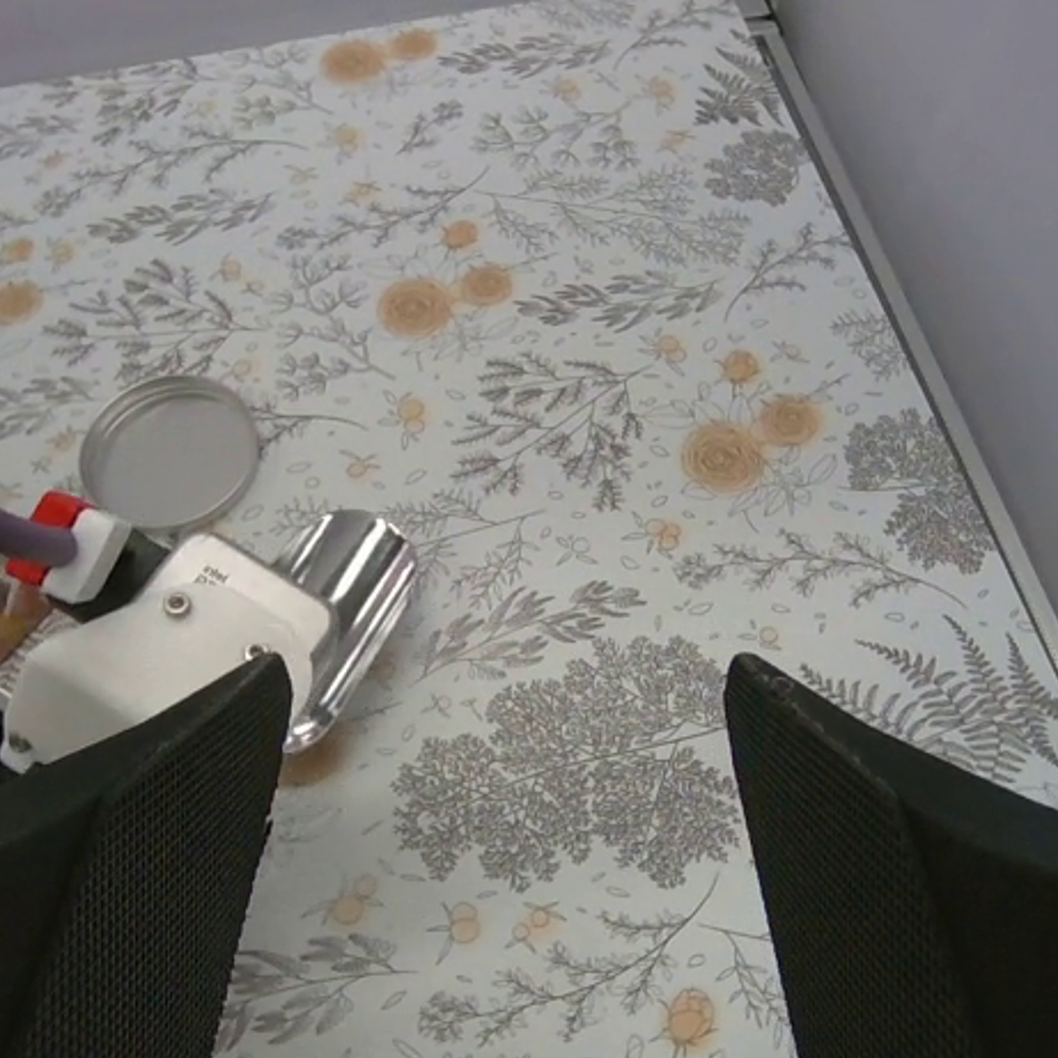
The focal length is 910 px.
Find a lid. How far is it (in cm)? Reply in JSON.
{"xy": [173, 453], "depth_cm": 44.8}
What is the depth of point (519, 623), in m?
0.41
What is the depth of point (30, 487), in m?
0.44
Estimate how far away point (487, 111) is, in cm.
54.4
